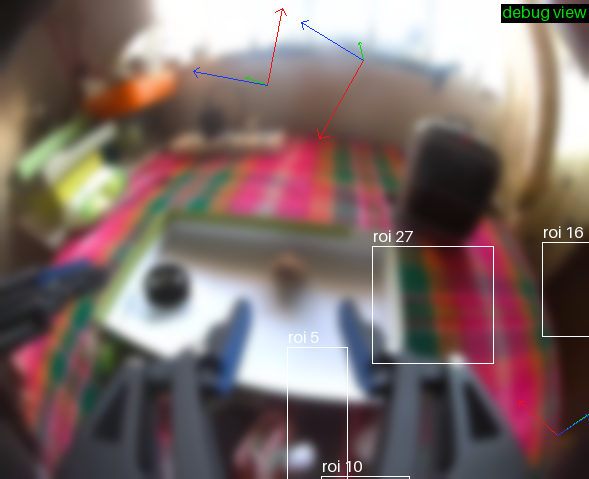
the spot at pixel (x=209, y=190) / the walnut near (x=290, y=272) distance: 20.8 centimeters
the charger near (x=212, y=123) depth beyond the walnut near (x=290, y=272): 20.5 centimeters
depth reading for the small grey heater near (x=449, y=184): 19.3 centimeters
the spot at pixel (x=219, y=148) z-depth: 40.0 centimeters
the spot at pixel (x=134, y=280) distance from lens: 18.3 centimeters
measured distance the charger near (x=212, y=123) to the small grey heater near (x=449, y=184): 42.3 centimeters
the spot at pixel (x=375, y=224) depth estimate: 25.8 centimeters
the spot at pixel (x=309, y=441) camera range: 11.0 centimeters
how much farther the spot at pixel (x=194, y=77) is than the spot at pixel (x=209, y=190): 11.7 centimeters
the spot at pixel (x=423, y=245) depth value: 23.3 centimeters
